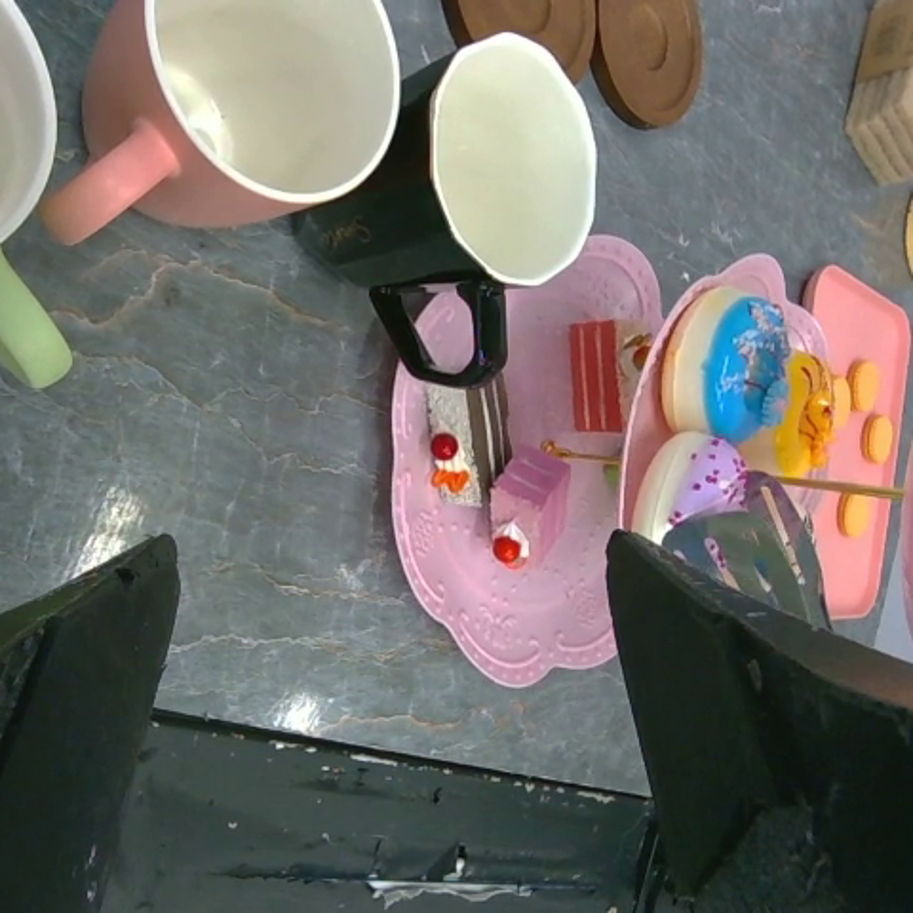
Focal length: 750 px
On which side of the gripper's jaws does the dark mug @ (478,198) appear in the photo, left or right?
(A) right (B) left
(A) right
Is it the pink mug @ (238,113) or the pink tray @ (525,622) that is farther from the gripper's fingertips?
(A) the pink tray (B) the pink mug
(A) the pink tray
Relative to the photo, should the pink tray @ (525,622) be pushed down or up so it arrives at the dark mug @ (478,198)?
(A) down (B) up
(B) up
